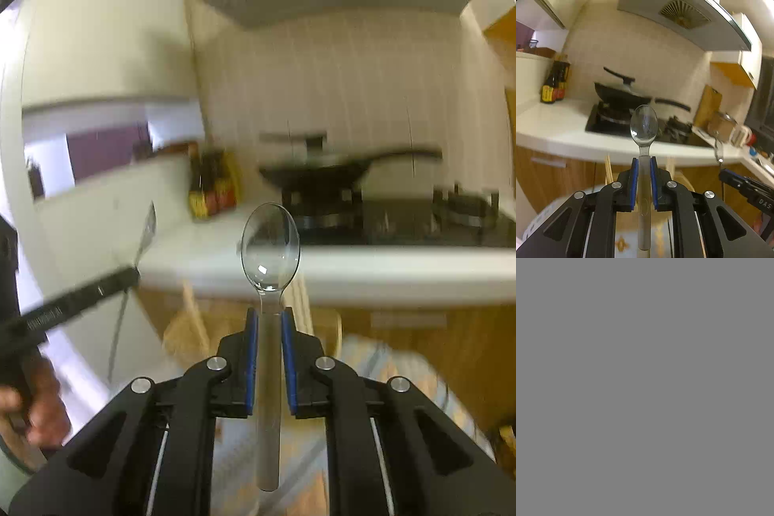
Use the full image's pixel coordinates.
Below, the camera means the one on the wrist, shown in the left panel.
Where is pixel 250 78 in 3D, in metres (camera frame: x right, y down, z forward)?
(-0.039, -0.714, 0.779)

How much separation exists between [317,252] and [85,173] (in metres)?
1.72

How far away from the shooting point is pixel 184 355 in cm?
23.8

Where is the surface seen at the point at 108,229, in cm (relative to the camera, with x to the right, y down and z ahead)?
(-41.4, -7.9, 57.9)

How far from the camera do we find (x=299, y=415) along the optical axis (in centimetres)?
6.1

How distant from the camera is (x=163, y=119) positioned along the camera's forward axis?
97.9 centimetres

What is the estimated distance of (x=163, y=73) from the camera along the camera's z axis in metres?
0.68

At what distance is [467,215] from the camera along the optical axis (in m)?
0.42

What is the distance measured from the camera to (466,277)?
0.27 meters

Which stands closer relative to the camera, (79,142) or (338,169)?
(338,169)

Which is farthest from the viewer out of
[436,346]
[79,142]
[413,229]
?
[79,142]

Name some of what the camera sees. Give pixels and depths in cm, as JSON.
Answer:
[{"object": "basket", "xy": [193, 334], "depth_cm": 27.0}]

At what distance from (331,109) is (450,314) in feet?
2.50

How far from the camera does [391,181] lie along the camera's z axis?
2.499 ft

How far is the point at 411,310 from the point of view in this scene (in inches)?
13.39

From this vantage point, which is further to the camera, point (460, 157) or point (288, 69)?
point (288, 69)

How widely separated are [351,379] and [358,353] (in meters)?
0.33

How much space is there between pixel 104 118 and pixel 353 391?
103.9 centimetres
